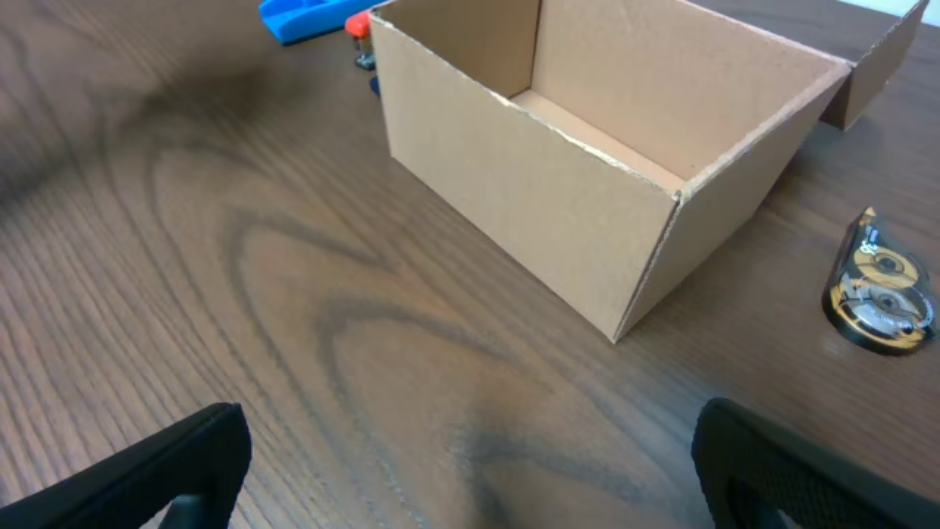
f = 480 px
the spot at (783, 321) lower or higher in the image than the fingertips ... Higher
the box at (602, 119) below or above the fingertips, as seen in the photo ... Above
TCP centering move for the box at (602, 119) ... Right: 9.0 centimetres, then up: 2.6 centimetres
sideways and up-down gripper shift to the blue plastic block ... Left: 14.4 centimetres, then up: 9.0 centimetres
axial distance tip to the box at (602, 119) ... 25.7 centimetres
